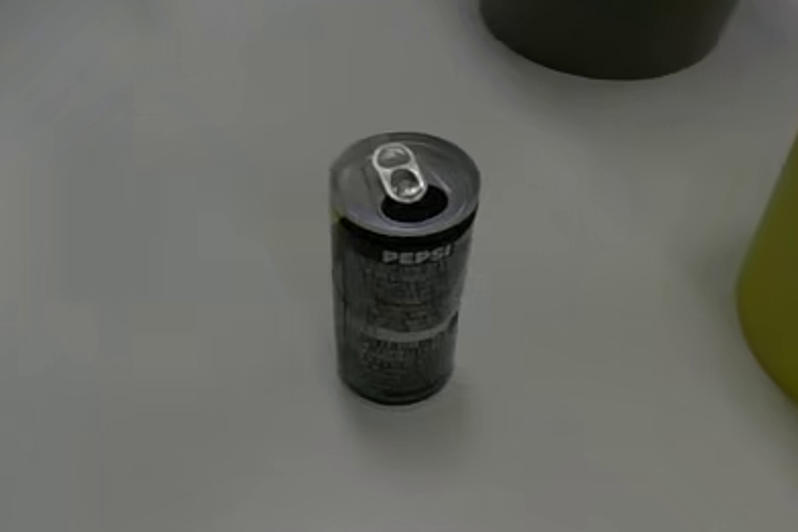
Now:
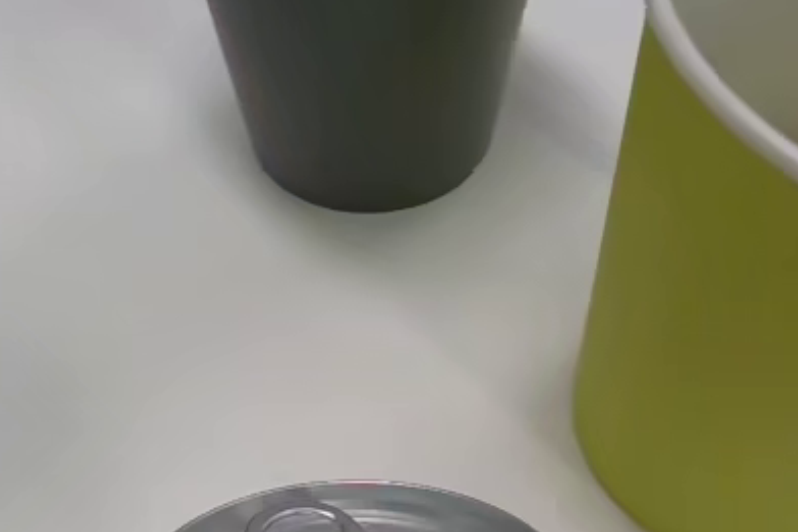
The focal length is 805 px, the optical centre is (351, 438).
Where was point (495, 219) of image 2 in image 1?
[701, 108]
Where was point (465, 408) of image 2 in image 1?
[627, 251]
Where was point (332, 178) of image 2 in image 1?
[552, 26]
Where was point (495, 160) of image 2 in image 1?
[715, 61]
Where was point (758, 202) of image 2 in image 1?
out of view
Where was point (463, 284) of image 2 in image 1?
[653, 152]
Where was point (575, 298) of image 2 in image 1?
[766, 189]
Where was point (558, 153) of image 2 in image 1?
[782, 68]
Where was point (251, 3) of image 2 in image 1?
out of view
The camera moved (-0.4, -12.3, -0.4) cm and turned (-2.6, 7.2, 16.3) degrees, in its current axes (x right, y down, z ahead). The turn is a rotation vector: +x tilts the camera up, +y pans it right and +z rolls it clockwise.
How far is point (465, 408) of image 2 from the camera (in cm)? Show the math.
In image 1: (627, 251)
Lens distortion: small
With the camera's turn undone = (627, 251) rotated by (2.6, -7.2, -16.3) degrees = (456, 164)
Parallax in y = 164 - 408 = -244 px
Pixels from centre = 164 - 438 = -274 px
Depth = (focal length * move down - pixels from centre * move ahead) / parallax = (805 * (-12.3) - (-274) * (-0.4)) / (-244) = (-9901.5 - 109.6) / (-244) = -10011.1 / (-244) = 41.0 cm
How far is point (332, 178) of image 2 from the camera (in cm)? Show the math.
In image 1: (552, 26)
Lens distortion: small
With the camera's turn undone = (552, 26) rotated by (2.6, -7.2, -16.3) degrees = (323, -41)
Parallax in y = -41 - 178 = -219 px
Pixels from centre = -41 - 438 = -479 px
Depth = (focal length * move down - pixels from centre * move ahead) / parallax = (805 * (-12.3) - (-479) * (-0.4)) / (-219) = (-9901.5 - 191.6) / (-219) = -10093.1 / (-219) = 46.1 cm
